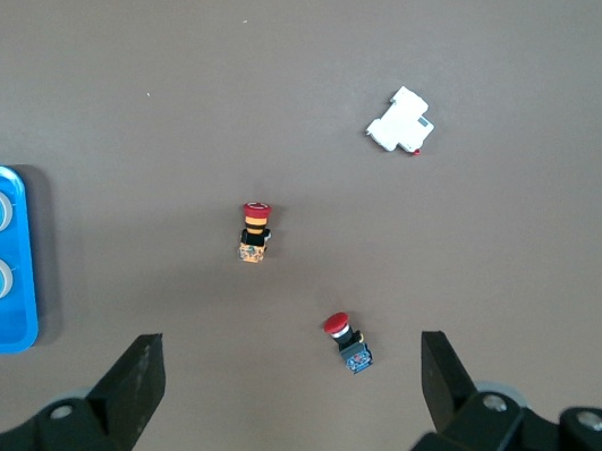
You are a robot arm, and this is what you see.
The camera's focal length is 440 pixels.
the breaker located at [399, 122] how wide 80 millimeters.
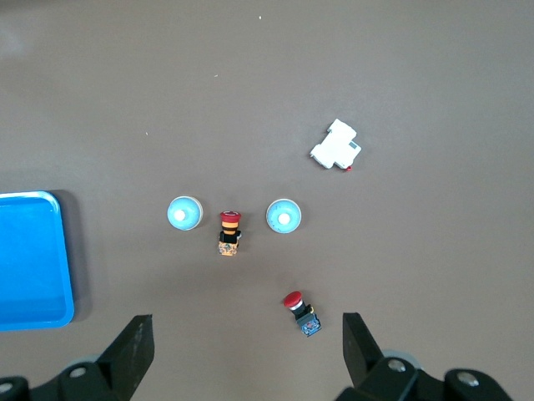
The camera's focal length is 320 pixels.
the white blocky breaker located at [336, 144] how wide 63 millimeters.
